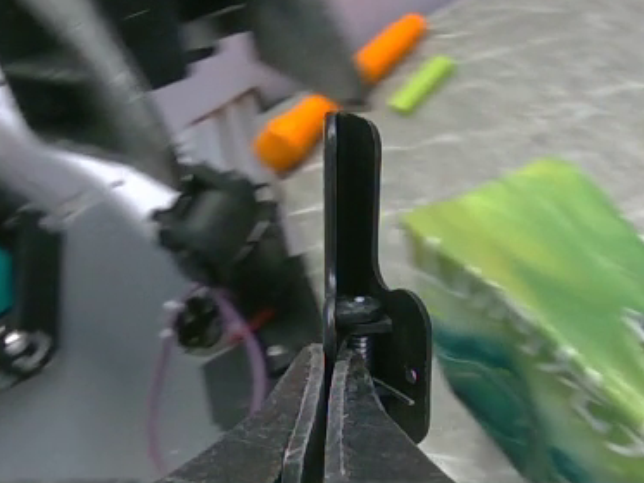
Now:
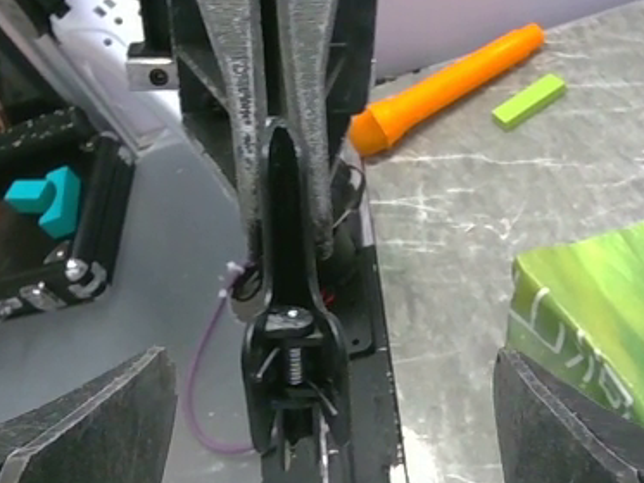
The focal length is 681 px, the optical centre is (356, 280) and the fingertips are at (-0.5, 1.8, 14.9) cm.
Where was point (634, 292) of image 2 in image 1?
[519, 229]
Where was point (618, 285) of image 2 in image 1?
[504, 226]
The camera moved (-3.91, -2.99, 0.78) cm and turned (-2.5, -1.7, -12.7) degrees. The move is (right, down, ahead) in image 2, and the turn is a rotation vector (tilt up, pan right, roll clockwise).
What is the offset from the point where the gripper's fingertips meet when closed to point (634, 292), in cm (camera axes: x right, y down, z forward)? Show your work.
In image 1: (519, 229)
Lens distortion: small
With the camera's turn undone = (519, 229) rotated by (2.5, 1.7, 12.7) degrees = (552, 239)
Parallax in x = 552 - 634 = -82 px
Pixels from centre = 552 - 356 = 196 px
Depth = (focal length · move right - pixels from centre · move ahead) / parallax = (681 · (-3.91) - 196 · 0.78) / (-82) = (-2662.71 - 152.88) / (-82) = -2815.59 / (-82) = 34.3 cm
Right of the camera = (x - centre x) · depth / focal length = (634 - 356) · 34.3 / 681 = 14.0 cm
Down from the camera = (y - centre y) · depth / focal length = (292 - 280) · 34.3 / 681 = 0.6 cm
From the fingertips = (right, down, depth) - fingertips = (14.0, 0.6, 34.3) - (-0.5, 1.8, 14.9) = (14.5, -1.2, 19.4) cm
Would the fingertips close on that exact spot? no
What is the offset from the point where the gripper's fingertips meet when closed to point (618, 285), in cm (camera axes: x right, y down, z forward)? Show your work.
In image 1: (504, 226)
Lens distortion: small
With the camera's turn undone = (504, 226) rotated by (2.5, 1.7, 12.7) degrees = (537, 232)
Parallax in x = 537 - 618 = -81 px
Pixels from centre = 537 - 356 = 181 px
Depth = (focal length · move right - pixels from centre · move ahead) / parallax = (681 · (-3.91) - 181 · 0.78) / (-81) = (-2662.71 - 141.18) / (-81) = -2803.89 / (-81) = 34.6 cm
Right of the camera = (x - centre x) · depth / focal length = (618 - 356) · 34.6 / 681 = 13.3 cm
Down from the camera = (y - centre y) · depth / focal length = (285 - 280) · 34.6 / 681 = 0.3 cm
From the fingertips = (right, down, depth) - fingertips = (13.3, 0.3, 34.6) - (-0.5, 1.8, 14.9) = (13.8, -1.5, 19.7) cm
Would the fingertips close on that exact spot? no
